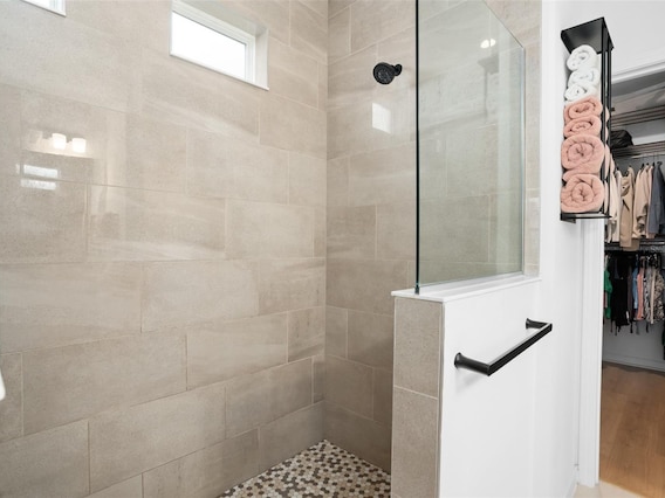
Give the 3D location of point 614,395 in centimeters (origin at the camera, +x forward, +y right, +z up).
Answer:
(307, 230, -121)

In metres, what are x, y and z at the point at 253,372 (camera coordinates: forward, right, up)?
(1.80, -0.40, -0.62)

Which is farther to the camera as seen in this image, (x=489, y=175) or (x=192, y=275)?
(x=192, y=275)

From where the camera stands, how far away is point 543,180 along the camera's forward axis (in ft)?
4.51

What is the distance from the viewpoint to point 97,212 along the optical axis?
50.4 inches

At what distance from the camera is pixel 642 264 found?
3.62 m

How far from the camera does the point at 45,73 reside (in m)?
1.16

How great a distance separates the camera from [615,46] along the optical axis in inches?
75.0

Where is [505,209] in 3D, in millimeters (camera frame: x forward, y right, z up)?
(1334, 620, 141)

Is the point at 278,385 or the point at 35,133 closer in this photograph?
the point at 35,133

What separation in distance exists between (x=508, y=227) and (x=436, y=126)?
580 mm

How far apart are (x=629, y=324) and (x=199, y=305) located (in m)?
4.23

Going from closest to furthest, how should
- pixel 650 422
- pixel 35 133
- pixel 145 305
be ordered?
pixel 35 133, pixel 145 305, pixel 650 422

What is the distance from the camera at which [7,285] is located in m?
1.10

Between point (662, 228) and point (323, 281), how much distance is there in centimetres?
333

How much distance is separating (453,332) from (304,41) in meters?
1.84

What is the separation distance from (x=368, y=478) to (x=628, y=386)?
110 inches

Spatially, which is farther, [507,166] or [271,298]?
[271,298]

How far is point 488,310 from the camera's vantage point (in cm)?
102

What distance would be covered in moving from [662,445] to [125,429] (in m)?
2.92

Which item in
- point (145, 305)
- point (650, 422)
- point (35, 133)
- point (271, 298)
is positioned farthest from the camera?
point (650, 422)

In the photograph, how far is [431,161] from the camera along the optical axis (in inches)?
36.9

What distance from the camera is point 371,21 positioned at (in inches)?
78.5
